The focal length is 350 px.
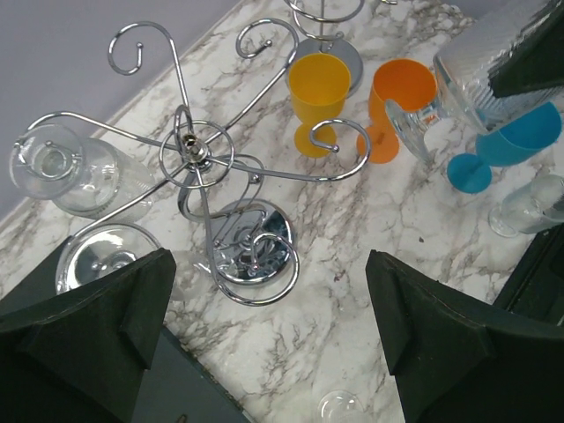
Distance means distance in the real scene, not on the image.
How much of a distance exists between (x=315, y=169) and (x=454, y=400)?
53.9 centimetres

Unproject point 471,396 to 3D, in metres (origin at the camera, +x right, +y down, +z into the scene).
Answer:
(0.039, 0.038, 0.071)

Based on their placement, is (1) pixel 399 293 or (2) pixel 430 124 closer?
(1) pixel 399 293

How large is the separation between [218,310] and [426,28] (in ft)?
2.185

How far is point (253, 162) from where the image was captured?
1.982ft

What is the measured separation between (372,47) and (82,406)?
2.416ft

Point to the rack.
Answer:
(337, 177)

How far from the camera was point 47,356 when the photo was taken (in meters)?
0.073

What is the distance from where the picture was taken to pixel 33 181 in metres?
0.243

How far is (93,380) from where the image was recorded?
91mm

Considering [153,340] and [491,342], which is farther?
[153,340]

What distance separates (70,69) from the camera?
53.9cm

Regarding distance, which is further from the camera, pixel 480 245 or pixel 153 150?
pixel 153 150

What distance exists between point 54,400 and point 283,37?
0.735m

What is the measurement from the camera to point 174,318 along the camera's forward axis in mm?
537

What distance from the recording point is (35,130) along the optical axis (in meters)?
0.247

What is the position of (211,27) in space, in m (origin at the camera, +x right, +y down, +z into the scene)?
(-0.152, -0.387, 0.705)

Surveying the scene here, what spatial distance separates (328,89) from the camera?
1.637 feet
